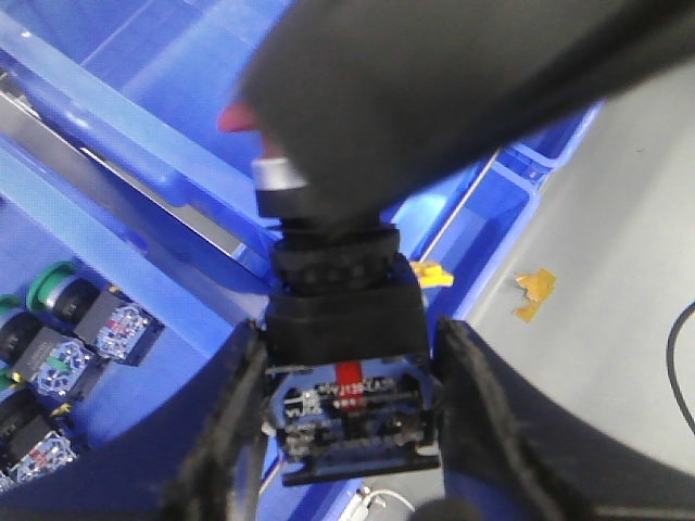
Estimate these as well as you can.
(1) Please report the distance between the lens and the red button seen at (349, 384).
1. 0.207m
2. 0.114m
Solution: 2
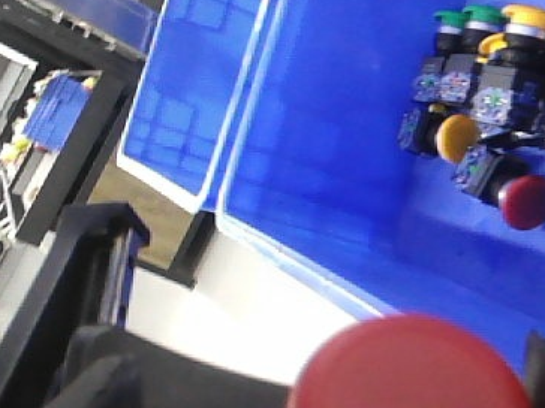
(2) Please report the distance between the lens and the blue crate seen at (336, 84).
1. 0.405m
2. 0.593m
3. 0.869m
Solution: 2
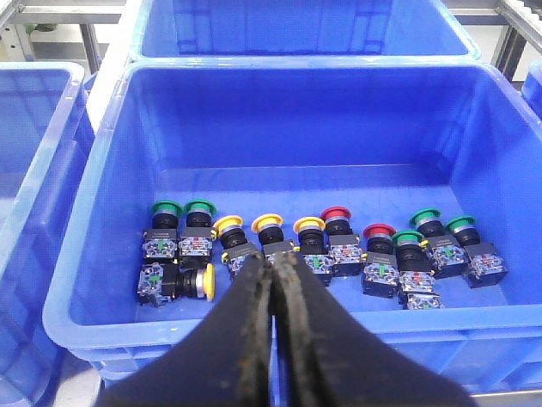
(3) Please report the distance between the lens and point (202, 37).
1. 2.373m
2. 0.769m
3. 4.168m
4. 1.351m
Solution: 2
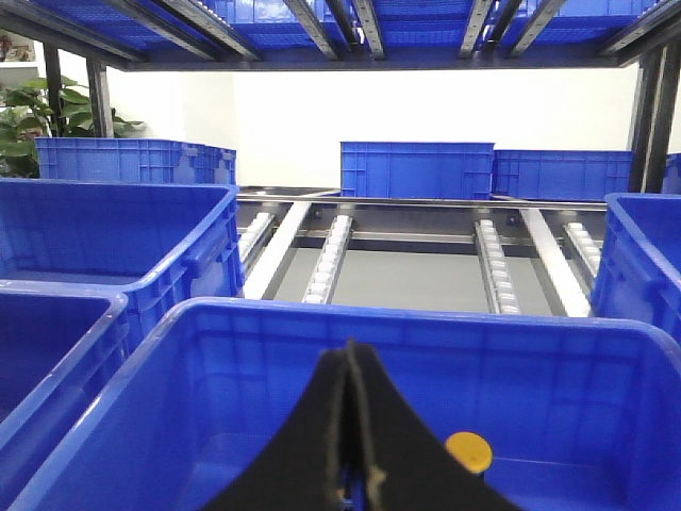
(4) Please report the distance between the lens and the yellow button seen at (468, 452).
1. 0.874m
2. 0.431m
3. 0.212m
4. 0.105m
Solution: 2
